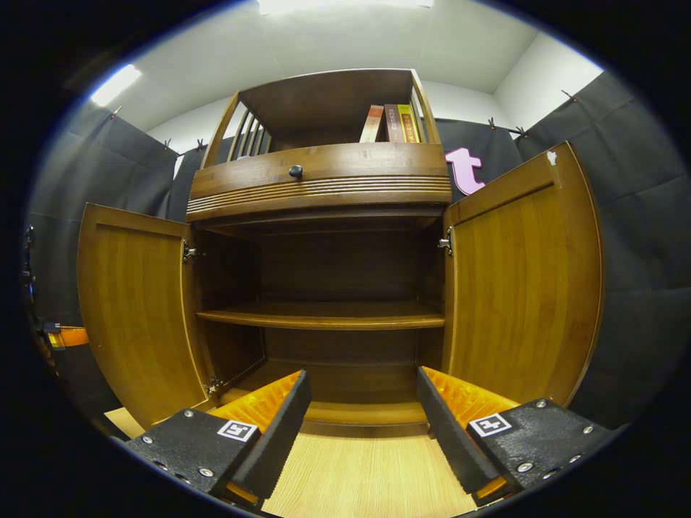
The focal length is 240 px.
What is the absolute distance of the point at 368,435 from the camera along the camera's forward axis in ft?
1.436

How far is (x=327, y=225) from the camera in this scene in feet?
1.760

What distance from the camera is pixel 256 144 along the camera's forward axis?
0.822m

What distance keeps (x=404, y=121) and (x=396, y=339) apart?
823 mm

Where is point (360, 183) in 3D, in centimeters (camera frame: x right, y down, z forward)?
(2.8, -15.7, 40.3)

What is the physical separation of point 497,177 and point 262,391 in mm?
1246

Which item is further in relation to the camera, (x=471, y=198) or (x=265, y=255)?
(x=265, y=255)

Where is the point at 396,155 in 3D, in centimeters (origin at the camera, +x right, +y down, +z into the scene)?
(9.8, -23.4, 40.5)

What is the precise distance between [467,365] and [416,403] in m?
0.287

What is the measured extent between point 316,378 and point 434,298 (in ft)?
1.560

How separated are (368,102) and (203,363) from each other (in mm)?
1082

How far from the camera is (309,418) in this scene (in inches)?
16.57

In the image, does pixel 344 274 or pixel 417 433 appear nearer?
pixel 417 433

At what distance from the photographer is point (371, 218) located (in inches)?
17.29

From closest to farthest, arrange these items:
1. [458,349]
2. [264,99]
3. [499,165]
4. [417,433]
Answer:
[458,349] → [417,433] → [264,99] → [499,165]

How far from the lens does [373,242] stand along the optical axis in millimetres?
771

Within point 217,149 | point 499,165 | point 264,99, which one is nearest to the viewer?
point 217,149

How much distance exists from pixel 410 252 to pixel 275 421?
0.724 metres

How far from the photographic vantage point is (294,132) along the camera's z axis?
2.923 feet

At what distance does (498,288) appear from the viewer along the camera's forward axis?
0.238 m

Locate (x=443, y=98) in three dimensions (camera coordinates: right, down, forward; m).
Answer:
(0.840, -1.626, 1.415)

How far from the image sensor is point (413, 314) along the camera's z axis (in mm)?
464

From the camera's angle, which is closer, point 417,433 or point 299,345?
point 417,433
